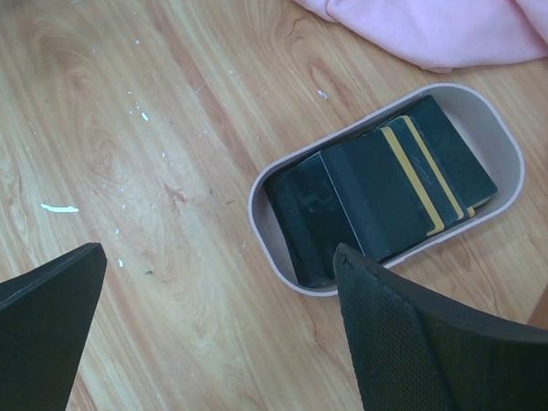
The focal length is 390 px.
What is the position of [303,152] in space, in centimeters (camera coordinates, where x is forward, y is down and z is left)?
(28.6, -3.8, -2.1)

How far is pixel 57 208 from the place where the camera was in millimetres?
315

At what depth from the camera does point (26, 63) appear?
33.1 centimetres

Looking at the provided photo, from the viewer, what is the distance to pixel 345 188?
28.2 cm

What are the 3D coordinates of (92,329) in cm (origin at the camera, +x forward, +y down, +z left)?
(30.3, 10.0, 14.6)

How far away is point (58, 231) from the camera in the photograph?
0.312 m

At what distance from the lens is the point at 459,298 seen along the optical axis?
316 mm

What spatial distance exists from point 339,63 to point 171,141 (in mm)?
157

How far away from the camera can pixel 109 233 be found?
12.35 inches

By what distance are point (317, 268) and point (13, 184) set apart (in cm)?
26.5

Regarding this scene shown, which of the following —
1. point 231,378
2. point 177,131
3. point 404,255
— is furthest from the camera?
point 177,131

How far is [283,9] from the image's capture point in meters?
0.344

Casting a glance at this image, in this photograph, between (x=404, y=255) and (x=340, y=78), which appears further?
(x=340, y=78)

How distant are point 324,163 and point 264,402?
0.186m

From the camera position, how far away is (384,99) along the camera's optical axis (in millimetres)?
336

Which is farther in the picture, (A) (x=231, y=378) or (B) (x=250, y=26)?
(B) (x=250, y=26)

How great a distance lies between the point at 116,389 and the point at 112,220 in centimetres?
13.4

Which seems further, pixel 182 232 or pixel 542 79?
pixel 542 79

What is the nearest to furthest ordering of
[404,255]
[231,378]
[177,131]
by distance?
[404,255], [231,378], [177,131]

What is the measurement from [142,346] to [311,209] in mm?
171

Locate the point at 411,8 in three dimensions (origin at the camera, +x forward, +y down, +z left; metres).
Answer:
(0.330, -0.160, -0.111)

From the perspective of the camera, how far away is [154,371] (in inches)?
11.84

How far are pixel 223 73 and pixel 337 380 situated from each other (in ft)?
0.868
